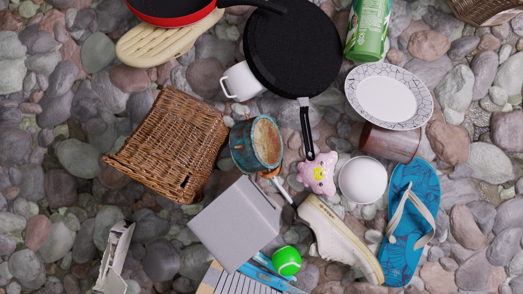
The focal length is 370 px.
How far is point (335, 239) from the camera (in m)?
0.765
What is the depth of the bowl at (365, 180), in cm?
82.9
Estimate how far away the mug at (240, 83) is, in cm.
80.4
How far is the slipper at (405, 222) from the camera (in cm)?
81.8
